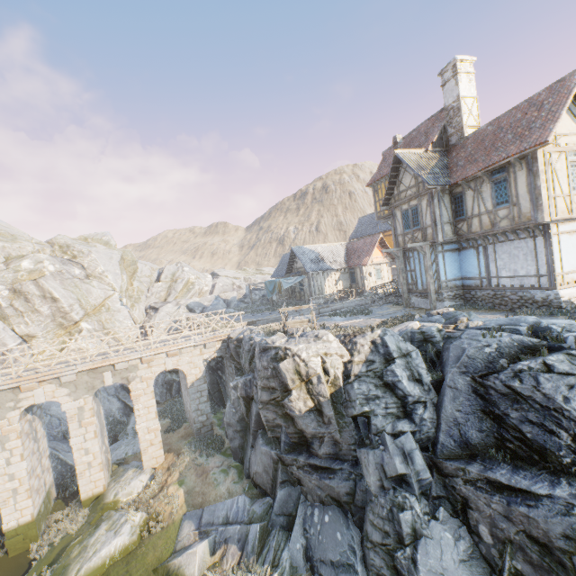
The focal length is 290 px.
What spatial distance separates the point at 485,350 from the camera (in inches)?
386

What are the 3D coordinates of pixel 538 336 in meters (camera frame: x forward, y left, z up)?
(9.59, -8.35, -1.60)

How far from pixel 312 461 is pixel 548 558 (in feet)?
22.9

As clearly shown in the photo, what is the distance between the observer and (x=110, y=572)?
11.0m

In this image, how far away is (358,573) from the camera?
30.0 feet

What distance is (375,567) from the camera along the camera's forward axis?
912 cm

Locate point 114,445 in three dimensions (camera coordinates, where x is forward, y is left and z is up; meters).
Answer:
(21.77, 13.09, -11.87)

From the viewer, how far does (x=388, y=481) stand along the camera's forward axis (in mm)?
9539

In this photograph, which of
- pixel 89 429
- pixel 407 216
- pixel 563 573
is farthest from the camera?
pixel 407 216

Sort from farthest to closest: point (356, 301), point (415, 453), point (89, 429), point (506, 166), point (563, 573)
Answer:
point (356, 301), point (89, 429), point (506, 166), point (415, 453), point (563, 573)

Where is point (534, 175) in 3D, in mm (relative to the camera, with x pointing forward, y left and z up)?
(12289, -10503, 4820)

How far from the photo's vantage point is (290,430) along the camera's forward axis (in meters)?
12.3

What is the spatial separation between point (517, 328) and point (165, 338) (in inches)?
774

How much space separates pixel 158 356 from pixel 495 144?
21306 mm

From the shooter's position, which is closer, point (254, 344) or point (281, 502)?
point (281, 502)

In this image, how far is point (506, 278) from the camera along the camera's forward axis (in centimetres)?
1466

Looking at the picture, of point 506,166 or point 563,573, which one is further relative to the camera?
point 506,166

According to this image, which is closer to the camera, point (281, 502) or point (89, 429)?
point (281, 502)

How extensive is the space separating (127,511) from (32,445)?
22.4 ft

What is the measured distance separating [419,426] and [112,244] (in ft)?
133

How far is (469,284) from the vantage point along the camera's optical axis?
663 inches

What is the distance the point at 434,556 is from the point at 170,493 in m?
12.0

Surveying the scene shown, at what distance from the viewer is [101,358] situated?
16.0 m
